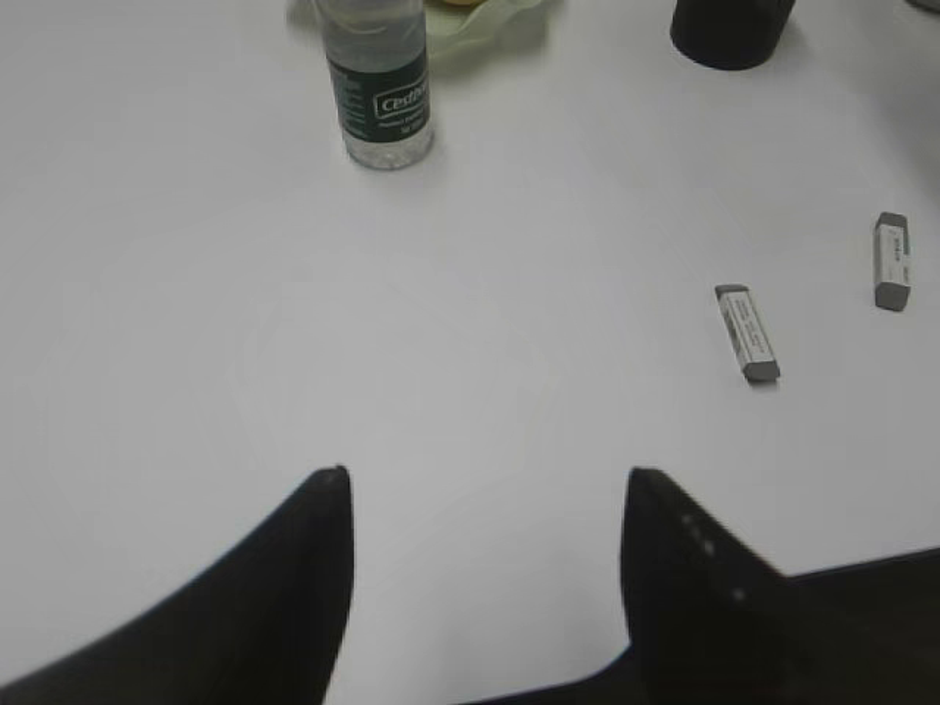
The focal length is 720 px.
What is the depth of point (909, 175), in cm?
46.8
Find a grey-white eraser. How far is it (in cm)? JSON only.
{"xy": [892, 235], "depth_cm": 42.9}
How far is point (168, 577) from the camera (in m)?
0.327
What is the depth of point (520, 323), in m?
0.403
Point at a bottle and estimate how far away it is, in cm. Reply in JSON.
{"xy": [373, 37], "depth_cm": 38.8}
